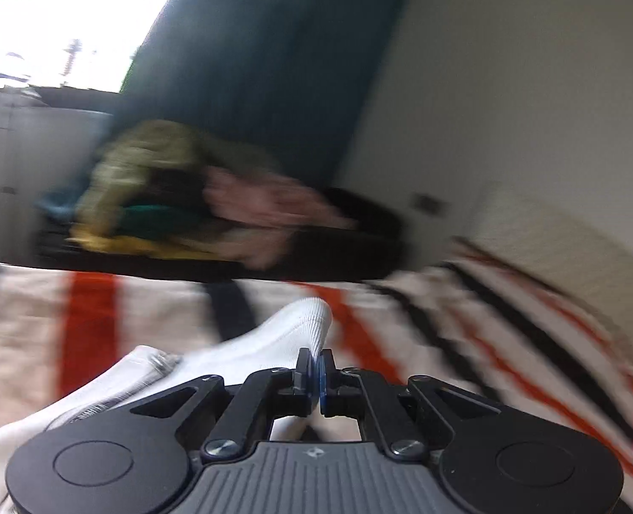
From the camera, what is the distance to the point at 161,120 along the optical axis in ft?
3.799

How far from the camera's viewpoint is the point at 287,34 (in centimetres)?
135.6

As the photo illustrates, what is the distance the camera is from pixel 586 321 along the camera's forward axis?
698 mm

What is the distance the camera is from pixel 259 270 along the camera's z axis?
3.634ft

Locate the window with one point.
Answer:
[59, 36]

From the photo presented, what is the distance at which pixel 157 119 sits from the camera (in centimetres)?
117.7

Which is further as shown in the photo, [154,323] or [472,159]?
[472,159]

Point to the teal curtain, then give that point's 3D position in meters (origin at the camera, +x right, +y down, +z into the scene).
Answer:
(249,82), at (-0.328, -0.873, 1.381)

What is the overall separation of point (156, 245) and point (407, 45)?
1.877m

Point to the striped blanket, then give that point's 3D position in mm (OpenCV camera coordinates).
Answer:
[419, 324], at (209, 134, 606)

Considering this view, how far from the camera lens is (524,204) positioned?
1110 mm

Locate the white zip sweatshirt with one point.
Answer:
(271,345)

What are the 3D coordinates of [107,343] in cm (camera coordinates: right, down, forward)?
(-23.7, 9.3, 29.1)

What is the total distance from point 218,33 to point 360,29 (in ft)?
2.947

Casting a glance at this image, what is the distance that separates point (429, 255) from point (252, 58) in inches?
52.80

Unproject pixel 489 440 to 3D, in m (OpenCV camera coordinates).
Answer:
(0.040, 0.041, 0.055)

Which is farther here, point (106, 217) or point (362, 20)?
point (362, 20)

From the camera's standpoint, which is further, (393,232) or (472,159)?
(393,232)

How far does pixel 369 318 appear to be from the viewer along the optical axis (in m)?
0.558

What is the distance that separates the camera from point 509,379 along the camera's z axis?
0.532 m

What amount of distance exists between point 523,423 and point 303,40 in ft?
6.031
